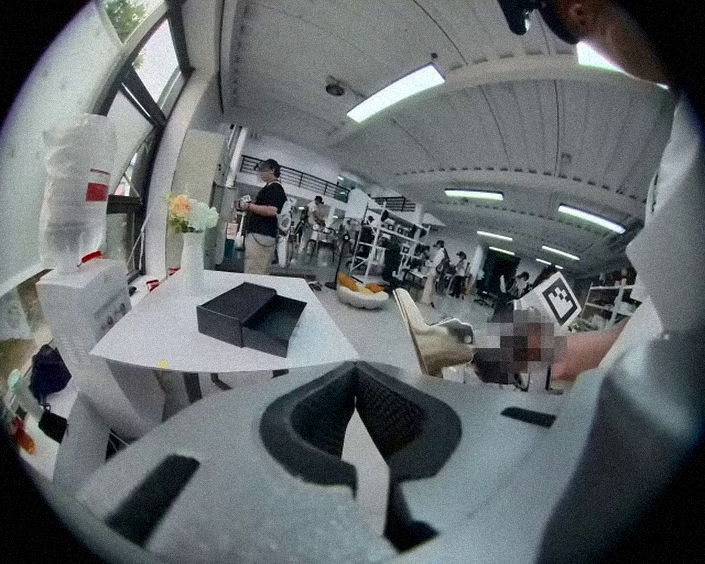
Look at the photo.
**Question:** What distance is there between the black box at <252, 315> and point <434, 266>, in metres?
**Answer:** Roughly 3.81 m.

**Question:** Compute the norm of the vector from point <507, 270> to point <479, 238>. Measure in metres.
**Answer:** Roughly 1.54 m.

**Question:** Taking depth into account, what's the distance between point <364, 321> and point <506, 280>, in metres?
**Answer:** Roughly 5.54 m.

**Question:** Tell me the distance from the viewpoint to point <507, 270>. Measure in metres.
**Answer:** Roughly 4.49 m.

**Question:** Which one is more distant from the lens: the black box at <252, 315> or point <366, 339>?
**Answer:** Point <366, 339>.

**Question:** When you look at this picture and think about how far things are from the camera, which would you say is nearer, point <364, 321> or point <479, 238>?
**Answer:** Point <364, 321>.

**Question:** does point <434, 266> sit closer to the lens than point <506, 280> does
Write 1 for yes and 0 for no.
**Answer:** 1

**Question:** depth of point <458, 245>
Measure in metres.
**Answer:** Roughly 4.92 m.

